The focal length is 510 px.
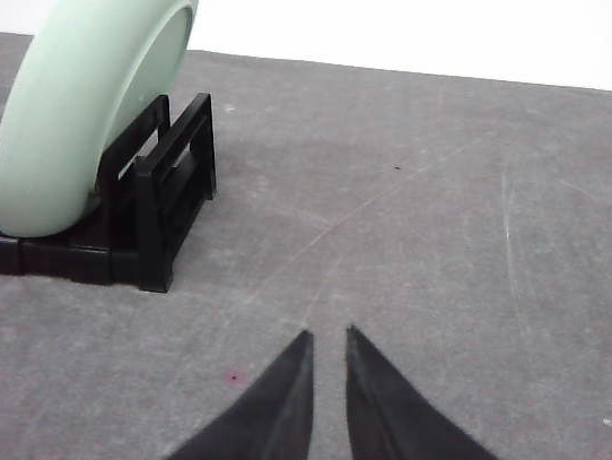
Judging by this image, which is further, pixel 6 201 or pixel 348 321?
pixel 348 321

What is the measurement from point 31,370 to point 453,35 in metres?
0.606

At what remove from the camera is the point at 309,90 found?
59.3 centimetres

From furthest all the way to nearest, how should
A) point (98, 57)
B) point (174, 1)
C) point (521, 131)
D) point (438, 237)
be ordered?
point (521, 131), point (438, 237), point (174, 1), point (98, 57)

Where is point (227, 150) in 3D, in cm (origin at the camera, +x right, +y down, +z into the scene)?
(-6.9, -7.0, 45.3)

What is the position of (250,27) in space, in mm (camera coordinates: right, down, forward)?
(-73, -264, 671)

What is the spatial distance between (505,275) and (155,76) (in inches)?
9.85

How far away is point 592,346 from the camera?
28.3 cm

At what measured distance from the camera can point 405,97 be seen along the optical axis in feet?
1.958

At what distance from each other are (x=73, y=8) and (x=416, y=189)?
285 millimetres

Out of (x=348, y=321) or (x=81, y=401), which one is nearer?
(x=81, y=401)

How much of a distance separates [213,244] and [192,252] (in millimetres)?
15

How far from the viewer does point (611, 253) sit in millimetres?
359

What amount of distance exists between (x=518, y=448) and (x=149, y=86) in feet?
0.879

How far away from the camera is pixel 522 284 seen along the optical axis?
32.5cm

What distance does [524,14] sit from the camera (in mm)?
632

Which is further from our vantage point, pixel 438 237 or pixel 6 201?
pixel 438 237

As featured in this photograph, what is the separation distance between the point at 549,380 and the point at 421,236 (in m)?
0.131

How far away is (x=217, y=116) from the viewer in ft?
1.683

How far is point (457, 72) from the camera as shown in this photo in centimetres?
67.9

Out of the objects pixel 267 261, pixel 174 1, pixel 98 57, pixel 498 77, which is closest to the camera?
pixel 98 57

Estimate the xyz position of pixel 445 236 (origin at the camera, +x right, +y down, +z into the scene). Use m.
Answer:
(0.100, 0.005, 0.364)

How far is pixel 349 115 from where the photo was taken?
1.768 ft
